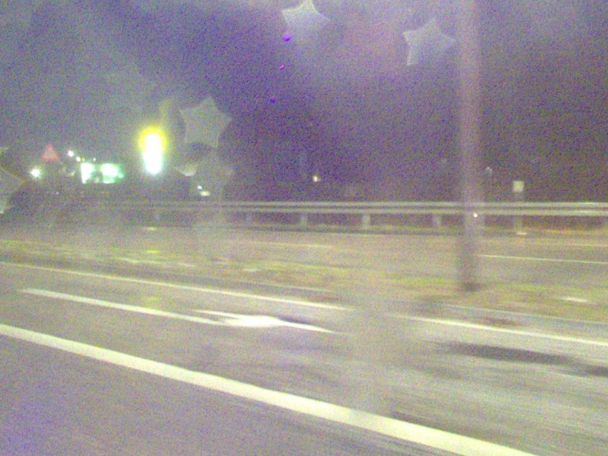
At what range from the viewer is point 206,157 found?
7533 cm

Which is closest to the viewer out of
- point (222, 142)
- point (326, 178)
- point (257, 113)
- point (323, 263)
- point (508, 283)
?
point (508, 283)

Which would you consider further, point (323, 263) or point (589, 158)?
point (589, 158)

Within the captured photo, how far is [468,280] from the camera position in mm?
8792

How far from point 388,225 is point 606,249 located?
7720 mm

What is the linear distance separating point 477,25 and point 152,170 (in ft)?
215

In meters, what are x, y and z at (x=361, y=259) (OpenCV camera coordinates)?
(0.94, 0.50, 12.14)

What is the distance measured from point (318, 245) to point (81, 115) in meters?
16.0

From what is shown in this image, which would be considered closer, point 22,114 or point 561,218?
point 561,218

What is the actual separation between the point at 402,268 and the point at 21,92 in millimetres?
20509

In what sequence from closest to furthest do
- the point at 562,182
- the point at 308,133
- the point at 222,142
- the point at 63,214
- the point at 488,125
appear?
the point at 488,125, the point at 562,182, the point at 63,214, the point at 308,133, the point at 222,142

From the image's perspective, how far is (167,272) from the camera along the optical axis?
9959 millimetres

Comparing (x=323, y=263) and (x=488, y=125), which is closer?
(x=488, y=125)

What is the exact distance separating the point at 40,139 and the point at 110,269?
1817 centimetres

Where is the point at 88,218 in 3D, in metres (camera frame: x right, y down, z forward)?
(-9.75, -0.40, 31.63)

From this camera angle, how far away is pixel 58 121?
88.9 ft

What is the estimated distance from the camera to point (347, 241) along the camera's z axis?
16420mm

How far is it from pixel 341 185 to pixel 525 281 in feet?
65.4

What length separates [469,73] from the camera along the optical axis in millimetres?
8028

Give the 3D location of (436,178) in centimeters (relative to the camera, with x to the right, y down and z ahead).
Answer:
(442, -166, 2433)

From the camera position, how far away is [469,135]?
8.07 meters

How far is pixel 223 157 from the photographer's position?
73.2m

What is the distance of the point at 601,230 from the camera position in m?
20.9
